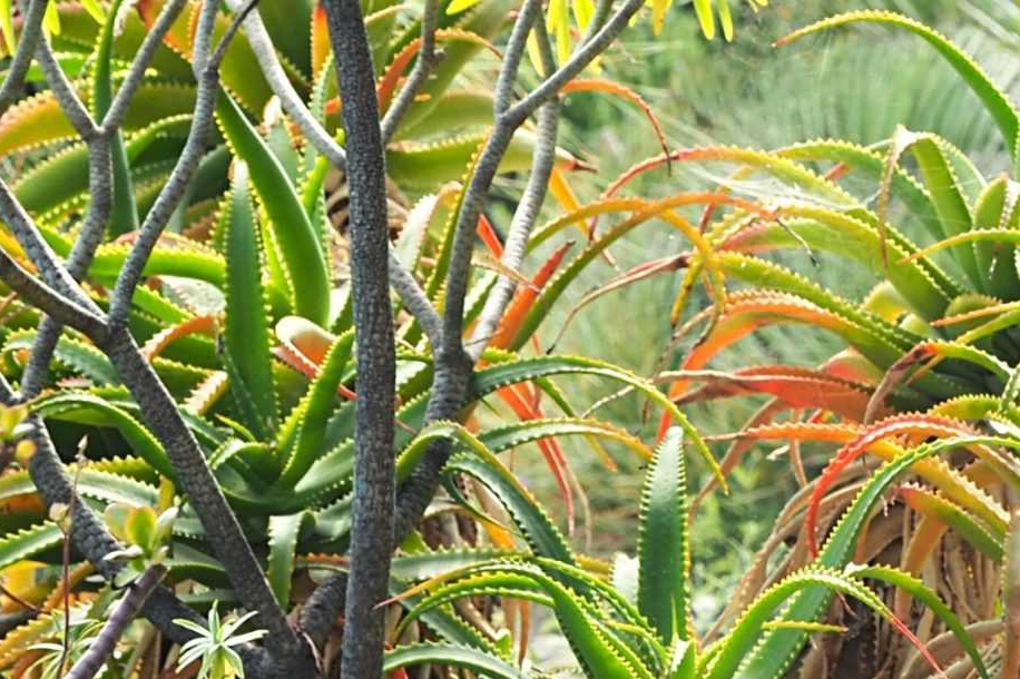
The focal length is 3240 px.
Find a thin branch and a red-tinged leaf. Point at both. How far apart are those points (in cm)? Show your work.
Thin branch: pixel (520, 219), depth ≈ 298.1 cm
Red-tinged leaf: pixel (778, 387), depth ≈ 307.3 cm
Difference across the image ≈ 28.0 cm
Depth difference = 307.3 − 298.1 = 9.2 cm
Distance = √(difference across the image² + depth difference²) = √(28.0² + 9.2²) = 29.5 cm
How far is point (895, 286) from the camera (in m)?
3.111
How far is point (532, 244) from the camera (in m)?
3.010
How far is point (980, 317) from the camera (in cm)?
304.4
